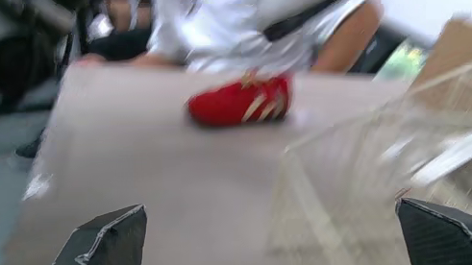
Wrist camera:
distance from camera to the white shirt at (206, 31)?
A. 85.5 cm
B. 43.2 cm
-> A
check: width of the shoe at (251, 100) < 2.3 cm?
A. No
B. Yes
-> A
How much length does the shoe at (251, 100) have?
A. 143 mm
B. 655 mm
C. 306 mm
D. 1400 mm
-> A
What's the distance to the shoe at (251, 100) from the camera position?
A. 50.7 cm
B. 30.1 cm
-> A
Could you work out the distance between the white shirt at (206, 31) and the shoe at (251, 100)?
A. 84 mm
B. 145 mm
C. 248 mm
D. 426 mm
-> D
